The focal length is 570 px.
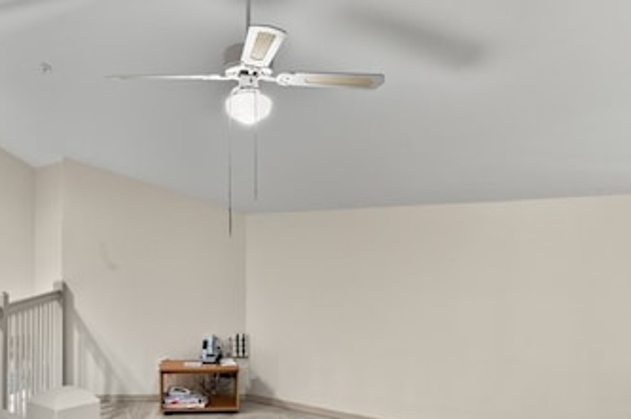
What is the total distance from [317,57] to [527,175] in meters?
1.66

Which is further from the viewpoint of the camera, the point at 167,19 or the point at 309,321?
the point at 309,321

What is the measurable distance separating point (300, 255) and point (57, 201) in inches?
94.2

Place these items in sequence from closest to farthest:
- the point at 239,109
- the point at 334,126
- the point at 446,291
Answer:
the point at 239,109
the point at 334,126
the point at 446,291

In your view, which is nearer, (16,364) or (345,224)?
(16,364)

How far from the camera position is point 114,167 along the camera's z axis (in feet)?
16.9

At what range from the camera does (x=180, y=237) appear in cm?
540

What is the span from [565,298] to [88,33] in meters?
3.48

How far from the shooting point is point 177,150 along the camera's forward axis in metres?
4.38

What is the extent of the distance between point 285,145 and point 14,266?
10.8 feet

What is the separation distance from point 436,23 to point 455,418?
303 centimetres

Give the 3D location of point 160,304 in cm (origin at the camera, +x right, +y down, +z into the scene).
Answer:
(-152, 92, 529)

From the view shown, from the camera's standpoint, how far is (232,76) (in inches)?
90.9

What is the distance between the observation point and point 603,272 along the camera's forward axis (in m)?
4.00

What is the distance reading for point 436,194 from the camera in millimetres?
4400

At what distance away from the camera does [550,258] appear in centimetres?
417

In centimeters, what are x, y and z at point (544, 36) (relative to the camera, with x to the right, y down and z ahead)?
(94, -71, 262)

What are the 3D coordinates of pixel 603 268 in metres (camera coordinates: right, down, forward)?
(1.84, 0.40, 4.00)

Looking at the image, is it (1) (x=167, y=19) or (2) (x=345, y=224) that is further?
(2) (x=345, y=224)

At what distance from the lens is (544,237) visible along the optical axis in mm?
4192

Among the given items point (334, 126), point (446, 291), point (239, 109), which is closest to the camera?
point (239, 109)

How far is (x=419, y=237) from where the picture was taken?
184 inches

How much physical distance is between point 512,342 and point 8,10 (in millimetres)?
3786
